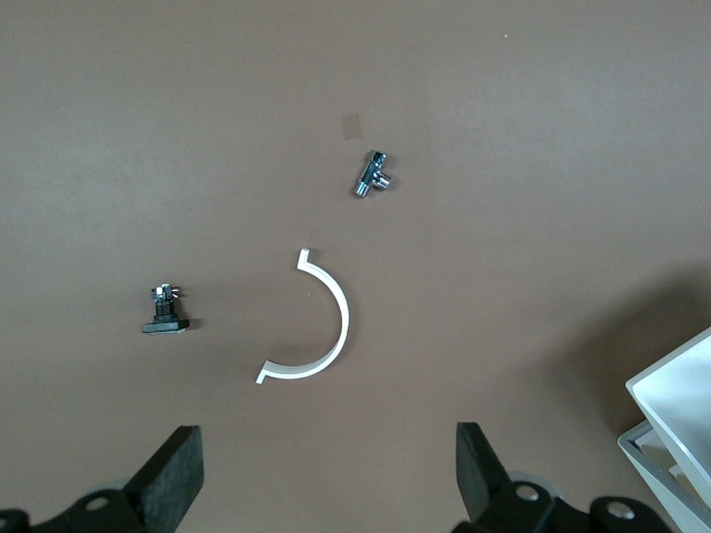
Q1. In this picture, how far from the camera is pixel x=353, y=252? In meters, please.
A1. Approx. 0.56 meters

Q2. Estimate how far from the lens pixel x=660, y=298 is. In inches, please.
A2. Approx. 22 inches

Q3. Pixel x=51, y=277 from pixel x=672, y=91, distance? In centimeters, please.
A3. Approx. 83 centimeters

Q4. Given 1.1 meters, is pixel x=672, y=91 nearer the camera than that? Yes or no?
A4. Yes

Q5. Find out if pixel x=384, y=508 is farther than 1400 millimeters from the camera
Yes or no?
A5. No

